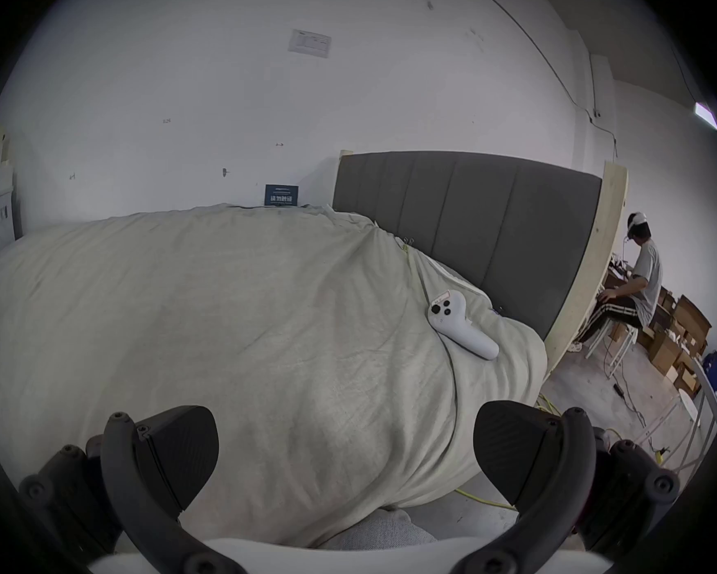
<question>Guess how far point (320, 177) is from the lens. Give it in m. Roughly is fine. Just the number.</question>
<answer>1.19</answer>
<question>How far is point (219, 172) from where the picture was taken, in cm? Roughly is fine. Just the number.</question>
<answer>93</answer>
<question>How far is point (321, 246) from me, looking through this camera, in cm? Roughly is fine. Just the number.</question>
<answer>54</answer>
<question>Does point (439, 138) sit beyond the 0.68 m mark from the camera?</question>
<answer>Yes.</answer>
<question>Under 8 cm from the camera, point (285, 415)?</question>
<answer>No.</answer>
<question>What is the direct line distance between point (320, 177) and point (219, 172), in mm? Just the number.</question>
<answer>544</answer>
